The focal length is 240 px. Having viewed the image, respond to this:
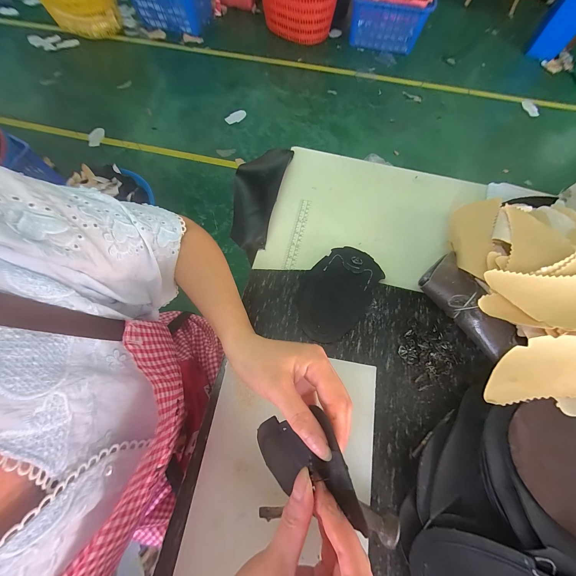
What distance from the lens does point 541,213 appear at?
384 mm

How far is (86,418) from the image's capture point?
0.194m

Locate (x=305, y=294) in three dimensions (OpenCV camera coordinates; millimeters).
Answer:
(26, 10, 375)

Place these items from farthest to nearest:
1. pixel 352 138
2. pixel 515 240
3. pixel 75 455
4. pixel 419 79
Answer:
pixel 419 79 > pixel 352 138 > pixel 515 240 > pixel 75 455

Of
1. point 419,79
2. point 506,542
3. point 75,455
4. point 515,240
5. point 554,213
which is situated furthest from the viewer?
point 419,79

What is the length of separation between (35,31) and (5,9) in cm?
33.4

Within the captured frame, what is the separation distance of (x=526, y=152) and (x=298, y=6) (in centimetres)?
182.3

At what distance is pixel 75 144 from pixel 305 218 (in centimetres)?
162.9

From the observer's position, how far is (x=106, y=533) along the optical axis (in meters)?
0.204

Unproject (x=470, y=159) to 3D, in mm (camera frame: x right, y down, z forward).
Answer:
(1214, -855, 1618)

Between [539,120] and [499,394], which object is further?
[539,120]

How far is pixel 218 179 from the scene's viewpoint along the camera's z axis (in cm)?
133.8

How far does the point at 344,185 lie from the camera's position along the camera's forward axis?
1.533ft

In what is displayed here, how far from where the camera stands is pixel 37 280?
165 mm

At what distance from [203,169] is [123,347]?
4.534ft

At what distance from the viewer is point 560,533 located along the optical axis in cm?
24.3

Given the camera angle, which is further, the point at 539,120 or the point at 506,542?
the point at 539,120

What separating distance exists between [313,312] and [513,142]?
7.270 ft

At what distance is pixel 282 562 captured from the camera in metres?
0.150

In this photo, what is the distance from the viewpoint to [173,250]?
30.2 cm

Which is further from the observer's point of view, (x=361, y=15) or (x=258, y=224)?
(x=361, y=15)

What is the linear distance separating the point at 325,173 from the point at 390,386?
0.389m

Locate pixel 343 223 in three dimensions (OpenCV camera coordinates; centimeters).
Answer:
(10.0, -11.7, 44.3)
